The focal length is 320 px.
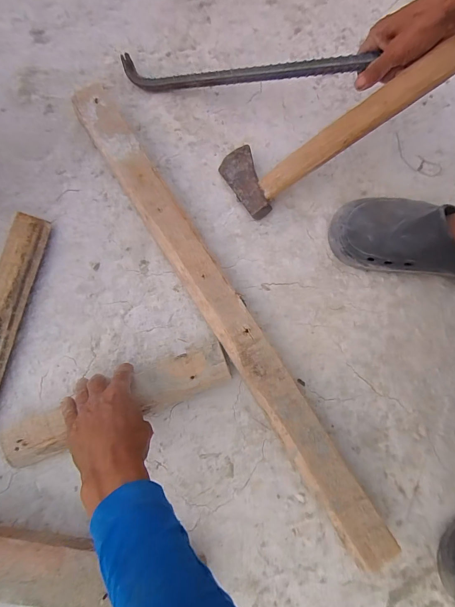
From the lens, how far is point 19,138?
0.577m

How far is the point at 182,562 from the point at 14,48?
0.866 m

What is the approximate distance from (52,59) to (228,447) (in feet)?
2.439

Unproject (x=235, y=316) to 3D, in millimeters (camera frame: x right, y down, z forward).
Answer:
(12, 21, 434)

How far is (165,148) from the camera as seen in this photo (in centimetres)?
55.5

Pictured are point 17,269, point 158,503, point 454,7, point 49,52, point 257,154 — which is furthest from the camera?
point 49,52

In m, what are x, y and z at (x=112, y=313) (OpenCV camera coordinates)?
(-0.170, 0.018, 0.479)

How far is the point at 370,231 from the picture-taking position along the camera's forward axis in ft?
1.507

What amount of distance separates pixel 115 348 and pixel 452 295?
496mm

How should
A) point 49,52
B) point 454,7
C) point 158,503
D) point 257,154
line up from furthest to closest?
point 49,52
point 257,154
point 454,7
point 158,503

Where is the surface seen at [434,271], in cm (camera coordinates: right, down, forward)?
(28.5, -4.2, 44.1)

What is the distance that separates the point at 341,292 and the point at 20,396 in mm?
484

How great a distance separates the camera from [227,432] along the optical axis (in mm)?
427

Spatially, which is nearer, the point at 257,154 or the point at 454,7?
the point at 454,7

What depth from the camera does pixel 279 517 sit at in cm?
39.5

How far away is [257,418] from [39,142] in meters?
0.582

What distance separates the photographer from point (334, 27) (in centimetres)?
62.4

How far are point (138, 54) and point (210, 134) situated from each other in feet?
0.727

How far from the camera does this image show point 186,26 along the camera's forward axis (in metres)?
0.635

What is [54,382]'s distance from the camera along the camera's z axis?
1.483 ft

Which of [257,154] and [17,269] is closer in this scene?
[17,269]

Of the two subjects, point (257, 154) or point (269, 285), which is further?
point (257, 154)

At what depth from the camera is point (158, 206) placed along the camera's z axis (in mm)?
479
